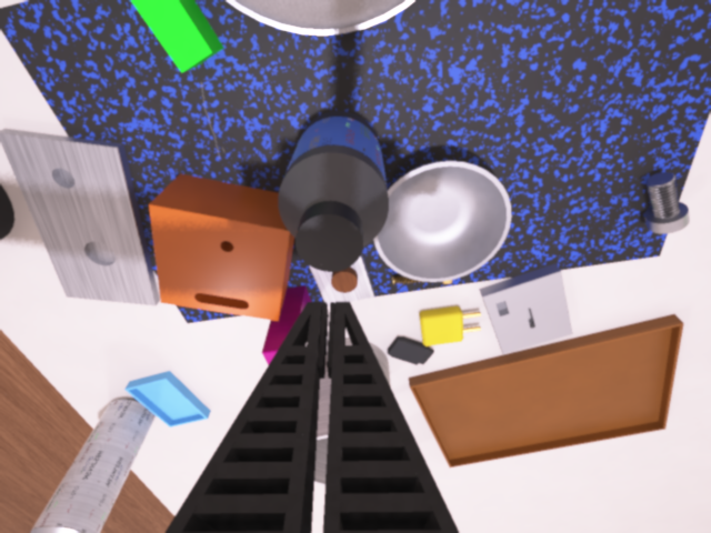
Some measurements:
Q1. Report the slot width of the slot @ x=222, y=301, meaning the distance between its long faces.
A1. 1.0cm

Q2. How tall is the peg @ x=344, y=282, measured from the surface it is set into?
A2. 0.9cm

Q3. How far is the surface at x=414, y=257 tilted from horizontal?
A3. 53°

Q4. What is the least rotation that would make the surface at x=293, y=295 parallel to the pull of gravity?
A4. 0°

